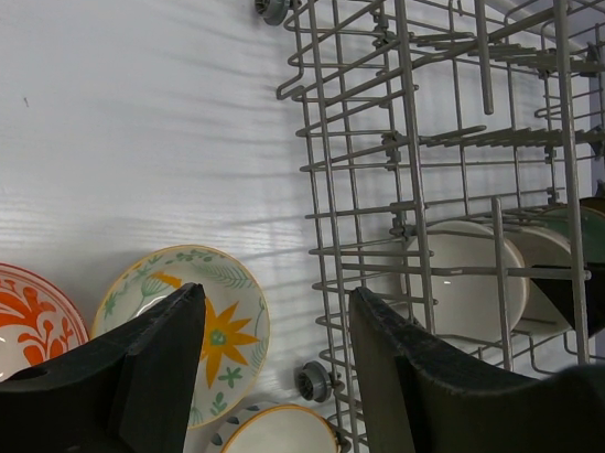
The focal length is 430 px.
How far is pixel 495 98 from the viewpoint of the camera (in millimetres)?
557

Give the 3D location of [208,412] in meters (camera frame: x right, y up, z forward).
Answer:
(-0.064, -0.127, 0.287)

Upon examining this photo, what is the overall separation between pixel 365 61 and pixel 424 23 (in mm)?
153

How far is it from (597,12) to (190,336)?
794 millimetres

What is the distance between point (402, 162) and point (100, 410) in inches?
16.98

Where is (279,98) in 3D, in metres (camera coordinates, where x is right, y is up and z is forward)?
(-0.020, 0.112, 0.385)

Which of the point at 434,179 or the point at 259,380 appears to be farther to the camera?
the point at 434,179

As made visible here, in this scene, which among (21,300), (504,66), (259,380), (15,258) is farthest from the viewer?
(504,66)

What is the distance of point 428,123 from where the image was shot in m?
0.497

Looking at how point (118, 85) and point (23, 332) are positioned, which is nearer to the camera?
point (23, 332)

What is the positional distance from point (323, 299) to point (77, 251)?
0.212 meters

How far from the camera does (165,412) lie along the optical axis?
103 mm

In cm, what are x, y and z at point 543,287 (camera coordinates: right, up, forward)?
(21.8, -5.5, 38.7)

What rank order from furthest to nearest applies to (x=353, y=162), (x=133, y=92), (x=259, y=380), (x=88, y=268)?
(x=353, y=162) > (x=259, y=380) > (x=133, y=92) > (x=88, y=268)

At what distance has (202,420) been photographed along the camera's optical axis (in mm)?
282

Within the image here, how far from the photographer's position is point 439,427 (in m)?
0.059

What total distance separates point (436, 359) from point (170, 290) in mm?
264

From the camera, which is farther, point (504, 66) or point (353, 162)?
point (504, 66)

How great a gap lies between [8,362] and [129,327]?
21.2 cm

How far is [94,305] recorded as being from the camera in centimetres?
29.3

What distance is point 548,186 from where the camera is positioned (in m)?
0.605

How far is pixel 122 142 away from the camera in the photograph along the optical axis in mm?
311

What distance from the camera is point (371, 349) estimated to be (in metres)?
0.106
